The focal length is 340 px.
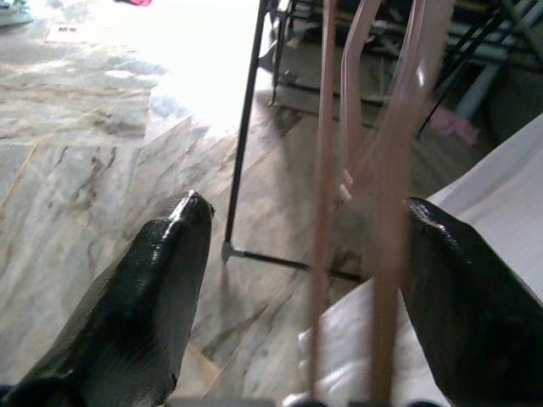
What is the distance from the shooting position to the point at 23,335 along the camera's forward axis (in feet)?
2.326

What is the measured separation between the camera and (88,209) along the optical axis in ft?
2.974

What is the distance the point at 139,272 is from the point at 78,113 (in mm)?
1250

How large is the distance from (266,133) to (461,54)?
0.624 meters

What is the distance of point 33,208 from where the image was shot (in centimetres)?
88.8

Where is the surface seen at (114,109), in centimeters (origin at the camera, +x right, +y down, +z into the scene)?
(-52.4, -30.2, 114.6)

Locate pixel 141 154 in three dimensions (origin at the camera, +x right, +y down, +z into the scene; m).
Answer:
(-0.395, -0.137, 1.040)

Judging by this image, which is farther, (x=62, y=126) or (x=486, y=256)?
(x=62, y=126)

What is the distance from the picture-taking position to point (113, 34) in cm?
141.6

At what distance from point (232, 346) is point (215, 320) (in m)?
0.068

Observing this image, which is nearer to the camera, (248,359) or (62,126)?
(248,359)

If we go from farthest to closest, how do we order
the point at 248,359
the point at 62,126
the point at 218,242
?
the point at 62,126 → the point at 218,242 → the point at 248,359

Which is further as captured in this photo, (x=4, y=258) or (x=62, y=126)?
(x=62, y=126)

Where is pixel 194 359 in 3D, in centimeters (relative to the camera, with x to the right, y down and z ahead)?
(-16.1, 33.6, 72.1)

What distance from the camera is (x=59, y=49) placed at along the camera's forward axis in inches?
51.62

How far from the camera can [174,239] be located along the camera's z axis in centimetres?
7.1

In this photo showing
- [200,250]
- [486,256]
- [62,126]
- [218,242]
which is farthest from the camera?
[62,126]

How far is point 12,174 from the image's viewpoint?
0.942 meters

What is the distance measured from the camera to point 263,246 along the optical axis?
0.900 meters

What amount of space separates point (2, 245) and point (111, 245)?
0.247 metres

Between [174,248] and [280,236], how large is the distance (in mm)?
860

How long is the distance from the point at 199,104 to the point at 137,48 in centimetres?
42.4

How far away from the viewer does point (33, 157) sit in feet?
3.236
